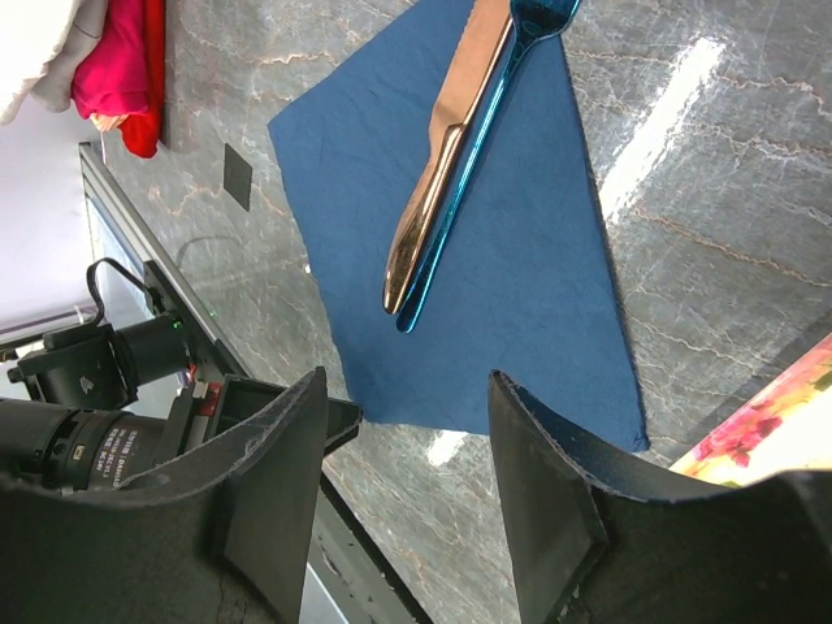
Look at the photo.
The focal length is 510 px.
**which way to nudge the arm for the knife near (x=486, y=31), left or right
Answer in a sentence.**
With the gripper as reference, the knife near (x=486, y=31) sits to the right.

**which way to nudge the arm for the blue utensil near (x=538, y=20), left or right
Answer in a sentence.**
With the gripper as reference, the blue utensil near (x=538, y=20) sits to the right.

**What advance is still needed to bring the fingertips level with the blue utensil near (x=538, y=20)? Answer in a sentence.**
The blue utensil near (x=538, y=20) lies ahead of the gripper tips, along the gripper axis, by 0.114 metres.

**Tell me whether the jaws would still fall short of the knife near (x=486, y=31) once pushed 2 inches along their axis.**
yes

